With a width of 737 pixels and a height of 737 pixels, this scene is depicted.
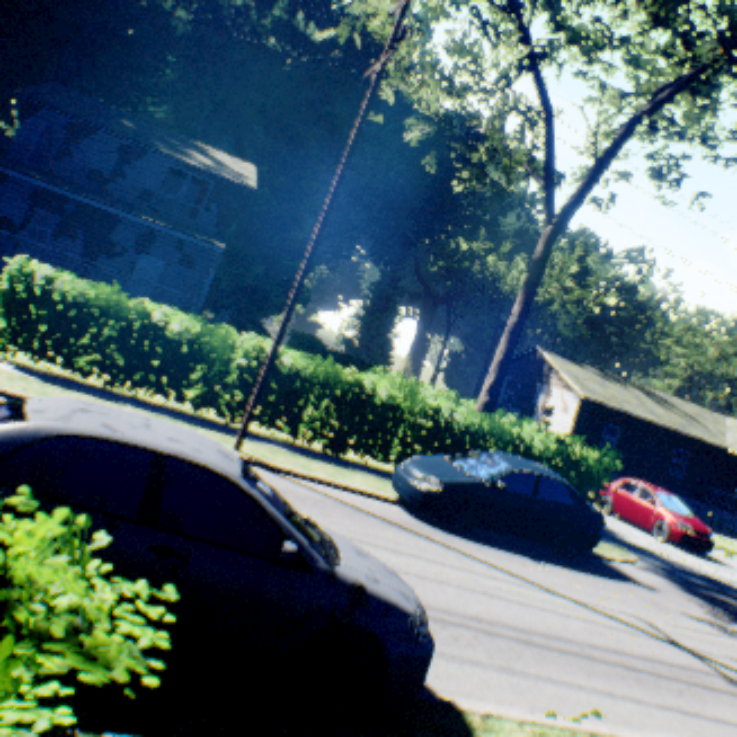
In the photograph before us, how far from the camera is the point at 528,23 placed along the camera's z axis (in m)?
21.1

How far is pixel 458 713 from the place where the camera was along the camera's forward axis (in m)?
6.93

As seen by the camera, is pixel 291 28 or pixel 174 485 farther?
pixel 291 28

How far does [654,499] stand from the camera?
87.3ft

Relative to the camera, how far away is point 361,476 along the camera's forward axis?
693 inches

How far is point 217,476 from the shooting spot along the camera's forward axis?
5962 millimetres

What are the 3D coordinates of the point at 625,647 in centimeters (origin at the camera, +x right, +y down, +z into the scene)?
(378, 394, 1110)

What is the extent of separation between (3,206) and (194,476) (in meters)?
33.0

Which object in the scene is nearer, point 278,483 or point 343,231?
point 278,483

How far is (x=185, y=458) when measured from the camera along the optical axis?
232 inches

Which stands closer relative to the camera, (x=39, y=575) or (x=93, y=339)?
(x=39, y=575)

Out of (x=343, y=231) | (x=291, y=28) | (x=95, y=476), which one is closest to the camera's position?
(x=95, y=476)

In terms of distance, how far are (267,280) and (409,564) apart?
1705 inches

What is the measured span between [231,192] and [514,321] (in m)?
19.7

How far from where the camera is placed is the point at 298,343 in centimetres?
6336

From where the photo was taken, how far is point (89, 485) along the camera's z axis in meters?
5.60

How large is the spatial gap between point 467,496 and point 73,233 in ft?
87.6

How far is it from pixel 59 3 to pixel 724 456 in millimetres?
47551

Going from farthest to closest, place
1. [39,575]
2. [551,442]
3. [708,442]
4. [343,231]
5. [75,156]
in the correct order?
[343,231]
[708,442]
[75,156]
[551,442]
[39,575]

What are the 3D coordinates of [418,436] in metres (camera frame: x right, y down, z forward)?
(1.41, 1.66, 20.00)

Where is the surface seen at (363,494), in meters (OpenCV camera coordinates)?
(-0.01, 2.50, 16.07)

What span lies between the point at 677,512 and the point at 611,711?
19.5m

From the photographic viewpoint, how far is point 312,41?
176 ft
